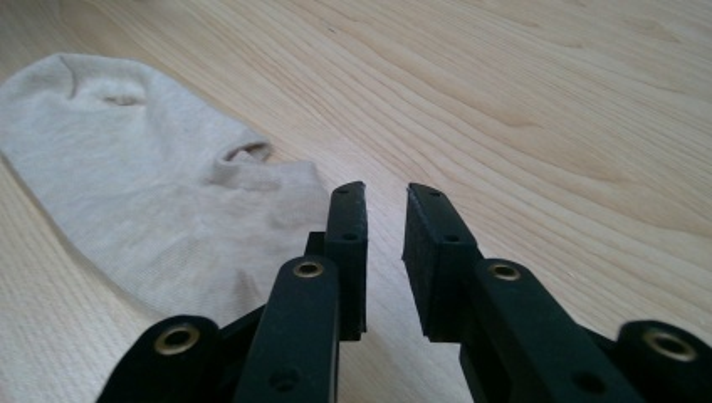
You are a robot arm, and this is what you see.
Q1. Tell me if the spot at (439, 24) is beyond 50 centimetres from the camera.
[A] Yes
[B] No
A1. [B]

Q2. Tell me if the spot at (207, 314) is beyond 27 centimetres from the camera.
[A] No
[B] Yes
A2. [A]

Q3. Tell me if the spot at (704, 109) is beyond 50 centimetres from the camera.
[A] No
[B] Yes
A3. [A]

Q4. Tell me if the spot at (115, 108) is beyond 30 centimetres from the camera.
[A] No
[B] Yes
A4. [A]

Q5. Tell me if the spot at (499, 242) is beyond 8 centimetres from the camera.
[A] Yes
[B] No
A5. [A]

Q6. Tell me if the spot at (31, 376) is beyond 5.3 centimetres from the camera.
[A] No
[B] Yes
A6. [B]

